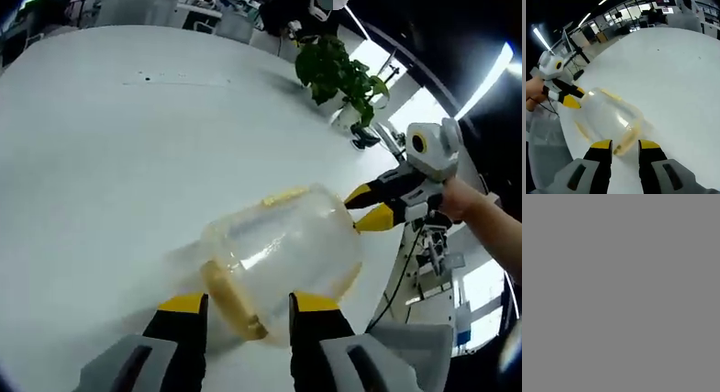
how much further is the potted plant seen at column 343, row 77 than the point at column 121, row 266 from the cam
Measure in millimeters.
Around 363 millimeters deeper.
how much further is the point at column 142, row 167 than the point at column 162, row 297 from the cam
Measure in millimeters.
Around 54 millimeters deeper.
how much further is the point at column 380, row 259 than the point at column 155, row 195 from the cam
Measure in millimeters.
Around 181 millimeters deeper.
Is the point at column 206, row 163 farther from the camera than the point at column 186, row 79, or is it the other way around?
That's the point at column 186, row 79.
